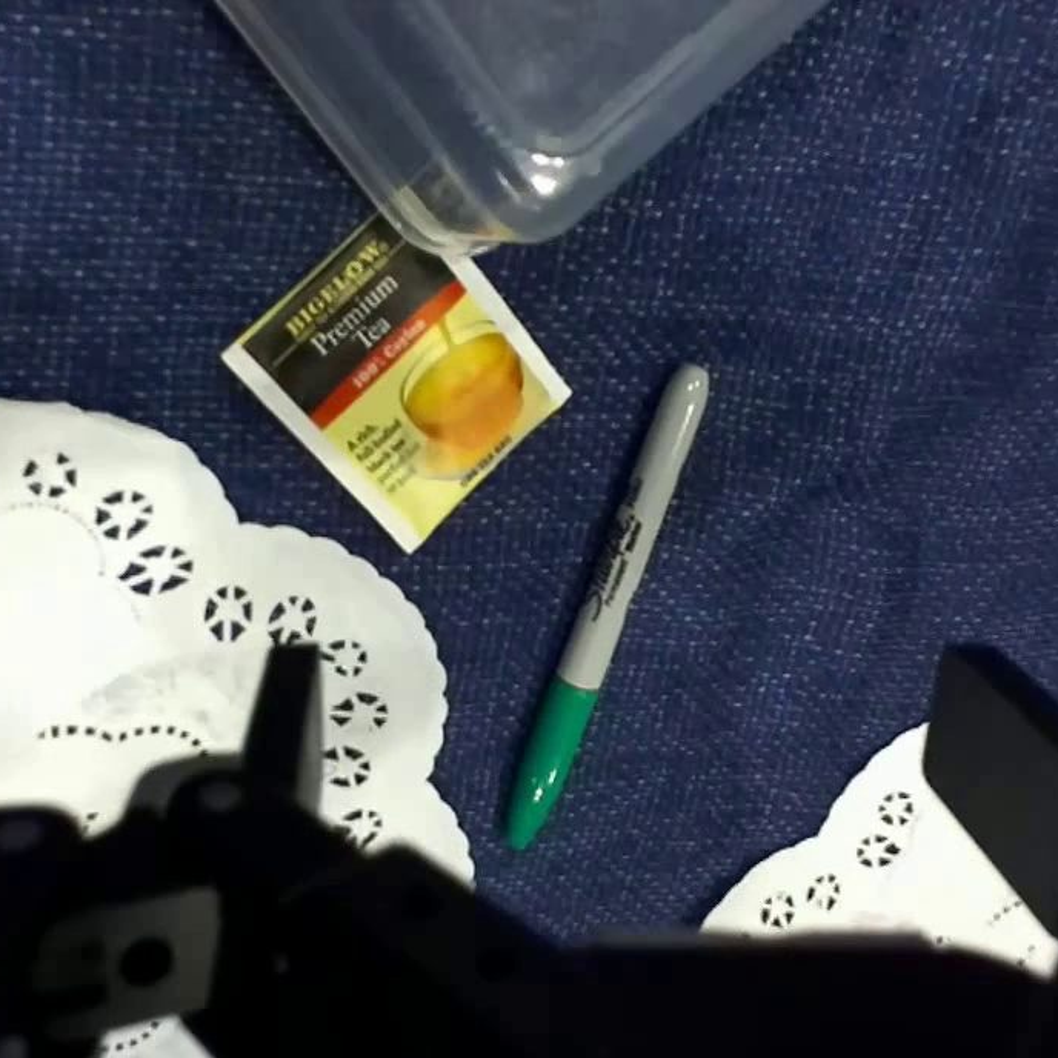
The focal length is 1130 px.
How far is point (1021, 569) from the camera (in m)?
0.32
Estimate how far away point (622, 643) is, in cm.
29.5
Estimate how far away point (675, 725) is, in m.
0.31
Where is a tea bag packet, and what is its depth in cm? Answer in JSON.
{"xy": [402, 385], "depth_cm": 25.6}
